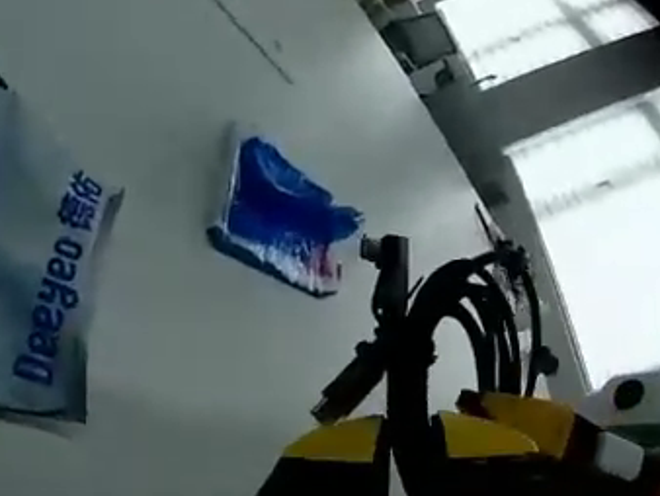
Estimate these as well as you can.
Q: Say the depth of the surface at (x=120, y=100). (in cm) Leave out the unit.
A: 20.6
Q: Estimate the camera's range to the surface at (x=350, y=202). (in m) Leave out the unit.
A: 0.439
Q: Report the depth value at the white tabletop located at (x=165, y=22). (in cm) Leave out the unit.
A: 25.5
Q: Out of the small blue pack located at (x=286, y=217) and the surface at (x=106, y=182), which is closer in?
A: surface at (x=106, y=182)
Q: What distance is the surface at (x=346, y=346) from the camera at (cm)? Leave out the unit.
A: 32.8
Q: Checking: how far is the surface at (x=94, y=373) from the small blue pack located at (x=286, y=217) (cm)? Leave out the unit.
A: 17.9
